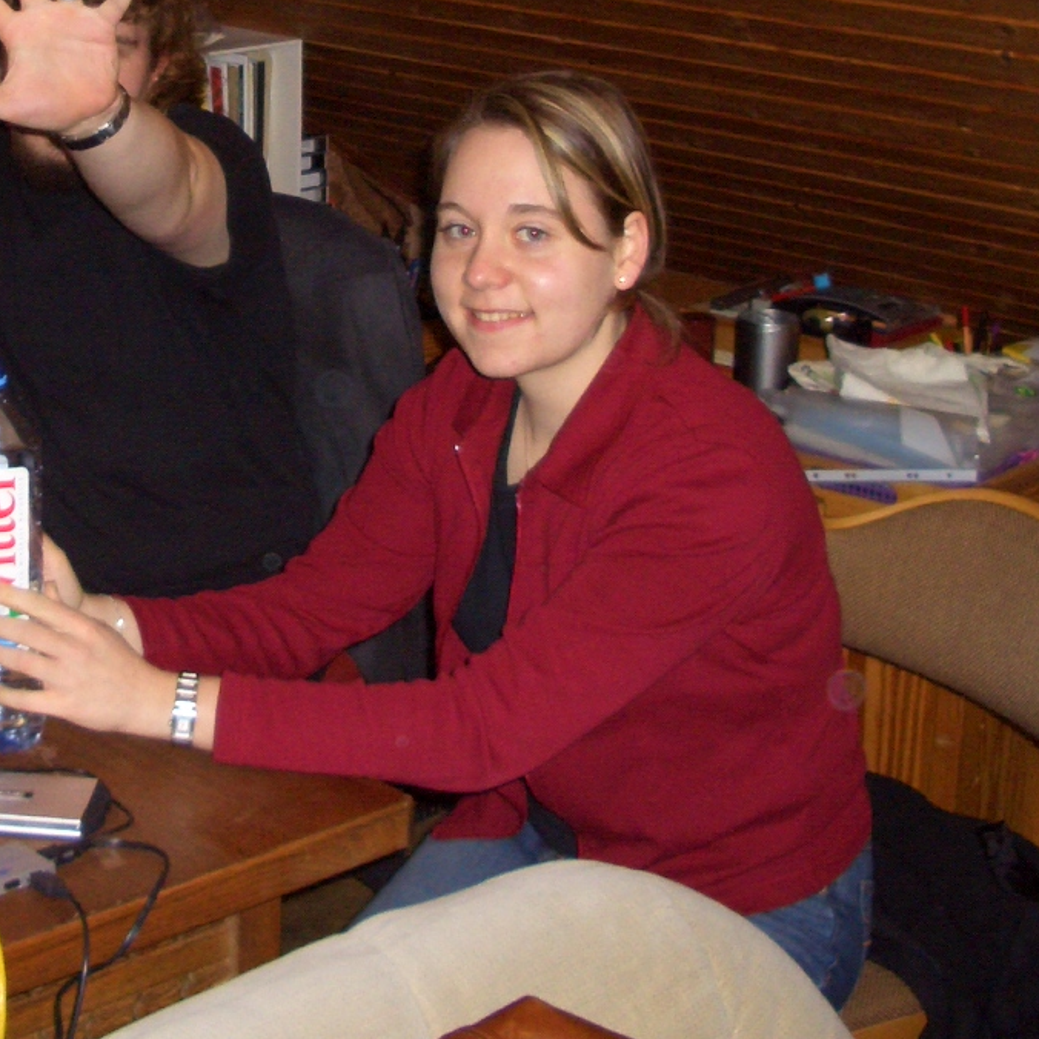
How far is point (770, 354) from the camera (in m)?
2.96
